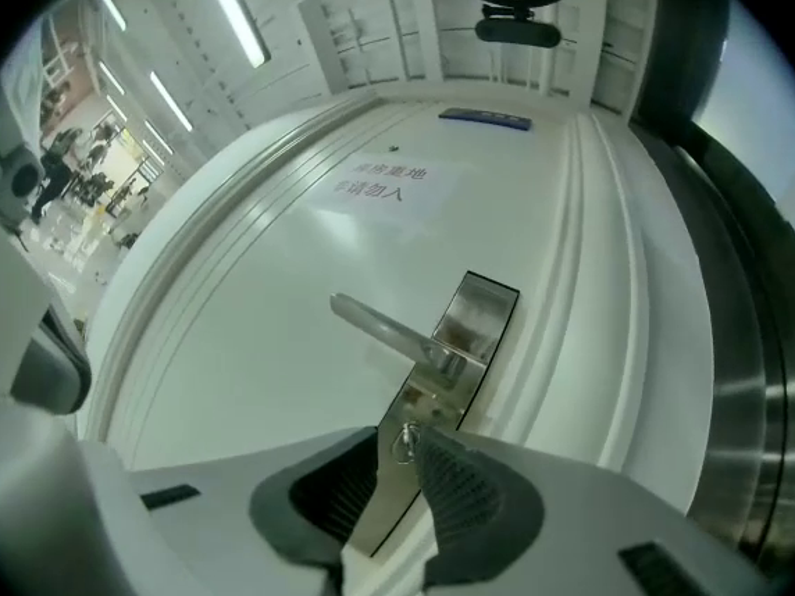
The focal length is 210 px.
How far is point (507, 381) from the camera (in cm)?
17.2
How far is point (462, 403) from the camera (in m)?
0.186
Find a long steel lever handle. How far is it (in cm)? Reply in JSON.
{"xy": [416, 346], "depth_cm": 15.7}
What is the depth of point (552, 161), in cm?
32.7
